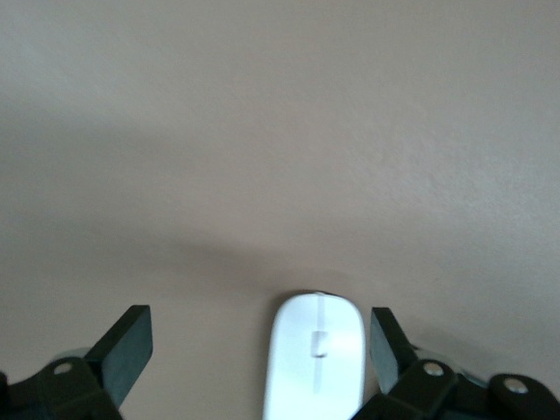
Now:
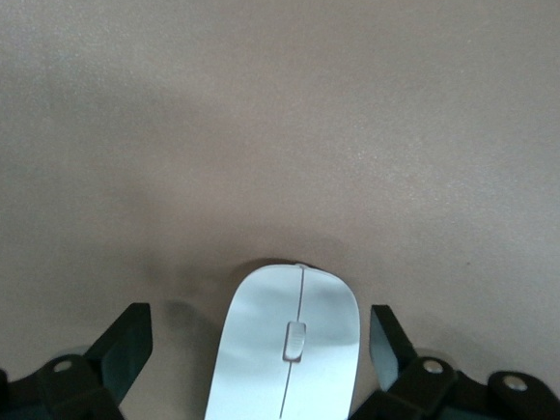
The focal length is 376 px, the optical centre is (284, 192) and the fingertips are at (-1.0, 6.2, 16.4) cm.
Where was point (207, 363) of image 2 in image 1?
[256, 368]
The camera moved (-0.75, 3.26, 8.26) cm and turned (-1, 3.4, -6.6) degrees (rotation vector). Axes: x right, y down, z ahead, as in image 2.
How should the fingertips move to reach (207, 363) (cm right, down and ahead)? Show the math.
Match in image 1: (256, 368)
Lens distortion: small
With the camera's turn undone = (256, 368) rotated by (1, -3.4, 6.6) degrees = (214, 356)
Parallax in x = 214 - 207 = 7 px, too small to triangulate
Depth by eye: about 15.8 cm
Right of the camera = (x - centre x) * depth / focal length = (207 - 284) * 15.8 / 376 = -3.2 cm
Down from the camera = (y - centre y) * depth / focal length = (363 - 192) * 15.8 / 376 = 7.2 cm
Offset = (right, down, depth) - fingertips = (-3.2, 7.2, 15.8) - (-1.0, 6.2, 16.4) = (-2.2, 1.0, -0.6) cm
Between the fingers? maybe
